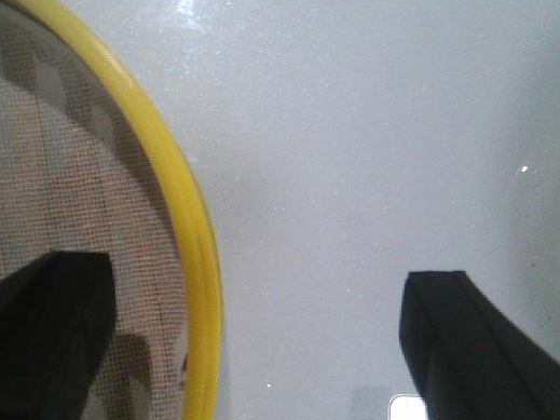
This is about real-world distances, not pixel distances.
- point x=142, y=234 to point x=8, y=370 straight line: 0.090 meters.
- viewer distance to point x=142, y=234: 0.164 meters.
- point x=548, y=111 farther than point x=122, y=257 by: 0.050 meters.
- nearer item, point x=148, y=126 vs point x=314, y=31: Point x=148, y=126.
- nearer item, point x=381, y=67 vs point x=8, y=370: Point x=8, y=370.
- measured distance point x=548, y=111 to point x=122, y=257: 0.173 meters.
